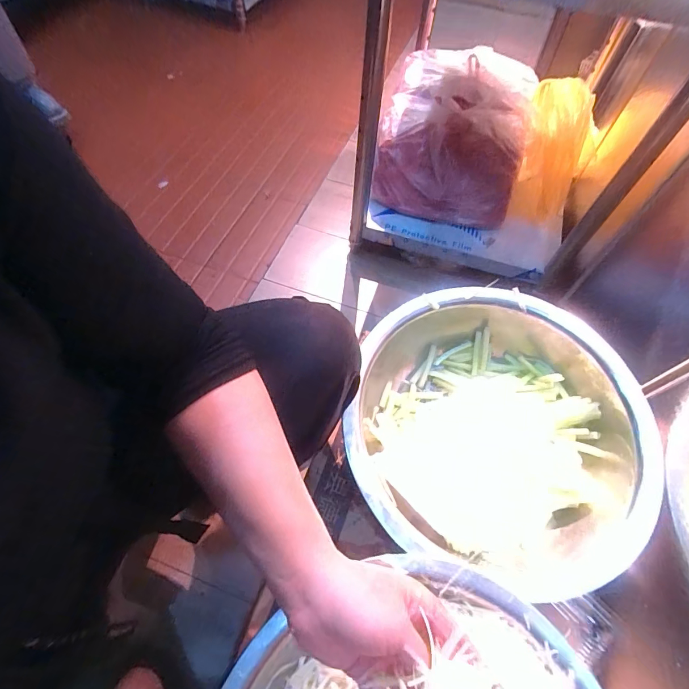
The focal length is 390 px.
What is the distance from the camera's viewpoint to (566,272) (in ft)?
2.721

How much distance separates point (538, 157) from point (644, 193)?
0.323 metres

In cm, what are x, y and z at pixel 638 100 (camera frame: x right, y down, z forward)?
(61.3, -50.8, 81.5)

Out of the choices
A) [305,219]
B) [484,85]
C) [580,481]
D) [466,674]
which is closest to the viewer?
[466,674]

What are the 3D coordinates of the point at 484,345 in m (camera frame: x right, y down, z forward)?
(0.196, 0.001, 0.546)

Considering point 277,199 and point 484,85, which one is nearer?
point 484,85

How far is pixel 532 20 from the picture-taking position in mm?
1458

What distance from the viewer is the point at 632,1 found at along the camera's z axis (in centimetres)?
50.5

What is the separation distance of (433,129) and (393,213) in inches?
7.54

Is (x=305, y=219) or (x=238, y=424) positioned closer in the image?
(x=238, y=424)

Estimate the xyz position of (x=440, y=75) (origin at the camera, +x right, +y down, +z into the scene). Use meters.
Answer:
(0.226, -0.636, 0.923)

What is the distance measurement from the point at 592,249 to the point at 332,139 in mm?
820

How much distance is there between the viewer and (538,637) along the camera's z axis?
0.340 m

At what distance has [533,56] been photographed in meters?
1.593

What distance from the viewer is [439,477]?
48.7 centimetres

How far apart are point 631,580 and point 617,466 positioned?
4.70 inches

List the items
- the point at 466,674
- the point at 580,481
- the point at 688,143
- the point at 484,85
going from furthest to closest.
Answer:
the point at 484,85
the point at 688,143
the point at 580,481
the point at 466,674

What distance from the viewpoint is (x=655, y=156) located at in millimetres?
609

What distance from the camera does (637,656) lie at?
0.402m

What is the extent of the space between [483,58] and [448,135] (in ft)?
1.019

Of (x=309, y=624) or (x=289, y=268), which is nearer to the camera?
(x=309, y=624)

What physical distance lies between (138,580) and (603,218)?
3.342ft

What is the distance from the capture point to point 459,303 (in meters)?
0.517
